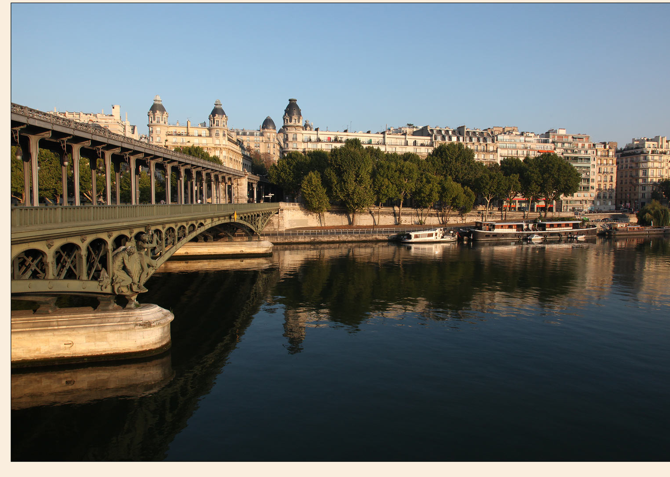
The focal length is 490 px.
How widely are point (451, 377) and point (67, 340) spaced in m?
16.2

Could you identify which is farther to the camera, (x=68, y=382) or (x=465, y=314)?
(x=465, y=314)

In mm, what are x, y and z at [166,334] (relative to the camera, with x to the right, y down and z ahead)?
(-8014, 4571, 23682)

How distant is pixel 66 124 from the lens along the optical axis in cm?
2033

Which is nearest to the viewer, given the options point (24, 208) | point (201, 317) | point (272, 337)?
point (24, 208)

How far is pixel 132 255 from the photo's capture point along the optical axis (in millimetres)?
22206

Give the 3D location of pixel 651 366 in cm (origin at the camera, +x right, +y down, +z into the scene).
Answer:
(1405, 569, 2116)

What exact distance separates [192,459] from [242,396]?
4338mm

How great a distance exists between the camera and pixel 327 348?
2453cm

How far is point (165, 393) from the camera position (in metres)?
19.6

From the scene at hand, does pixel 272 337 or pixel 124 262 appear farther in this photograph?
pixel 272 337

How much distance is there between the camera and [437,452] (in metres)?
14.3

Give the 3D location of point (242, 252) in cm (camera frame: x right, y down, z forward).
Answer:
(-1123, 174, 5989)

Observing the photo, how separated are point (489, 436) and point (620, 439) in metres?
4.07

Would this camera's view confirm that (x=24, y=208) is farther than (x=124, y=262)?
No

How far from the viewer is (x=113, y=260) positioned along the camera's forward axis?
21862 millimetres

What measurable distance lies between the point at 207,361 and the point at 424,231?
56413 millimetres

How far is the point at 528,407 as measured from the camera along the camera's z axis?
17.2 meters

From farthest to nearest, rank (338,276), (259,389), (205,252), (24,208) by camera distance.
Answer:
(205,252) > (338,276) > (259,389) > (24,208)

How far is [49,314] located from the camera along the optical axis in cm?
2134

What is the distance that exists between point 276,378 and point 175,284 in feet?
79.9

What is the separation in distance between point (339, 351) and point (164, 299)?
17505 mm

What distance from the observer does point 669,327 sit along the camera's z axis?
27.3m
